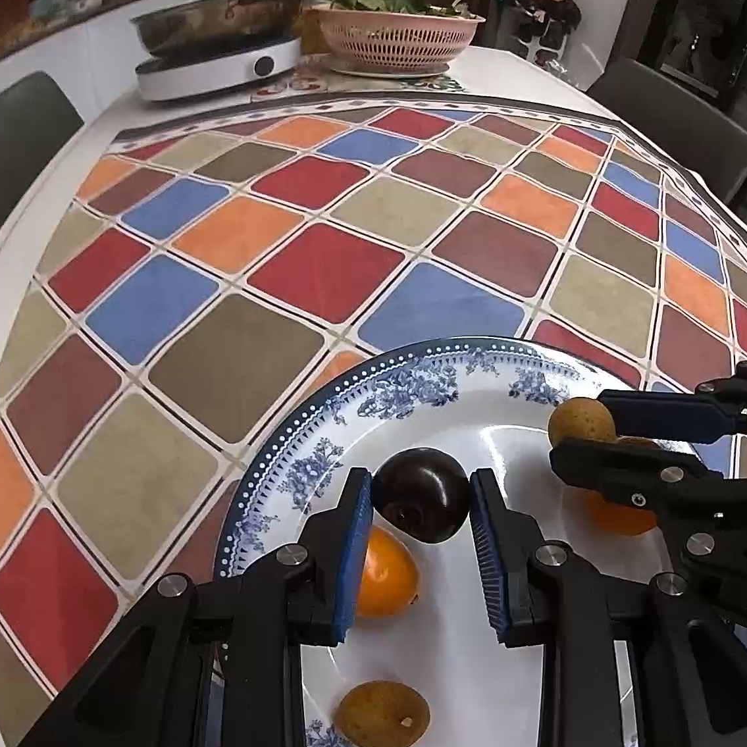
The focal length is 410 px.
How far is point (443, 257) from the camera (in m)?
0.234
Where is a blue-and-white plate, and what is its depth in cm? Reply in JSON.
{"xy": [319, 450], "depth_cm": 14.9}
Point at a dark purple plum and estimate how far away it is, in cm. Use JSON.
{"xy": [422, 505], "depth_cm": 10.7}
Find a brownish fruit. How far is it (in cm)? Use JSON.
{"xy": [383, 717], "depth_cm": 8.7}
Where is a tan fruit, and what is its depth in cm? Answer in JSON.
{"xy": [580, 420], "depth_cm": 13.6}
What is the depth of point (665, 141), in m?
0.497
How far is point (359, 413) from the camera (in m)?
0.159
